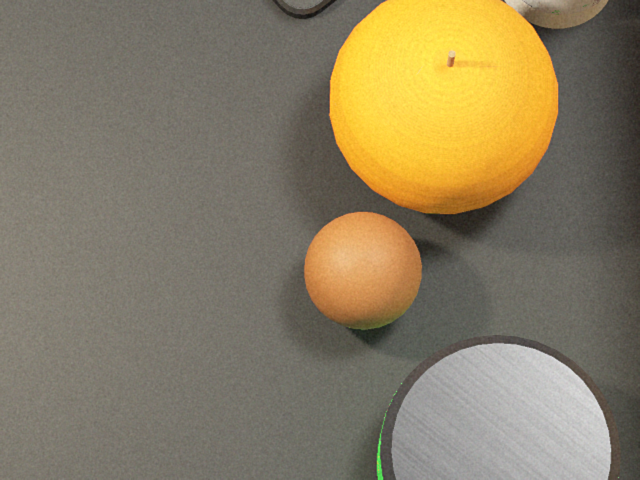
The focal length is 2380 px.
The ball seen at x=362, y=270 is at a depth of 84.5 centimetres.
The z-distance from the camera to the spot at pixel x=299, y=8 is 90.8 centimetres.
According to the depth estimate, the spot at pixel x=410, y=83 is 83.0 centimetres from the camera.
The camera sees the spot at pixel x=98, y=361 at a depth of 87.8 centimetres.
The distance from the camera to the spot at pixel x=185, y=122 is 90.3 centimetres.
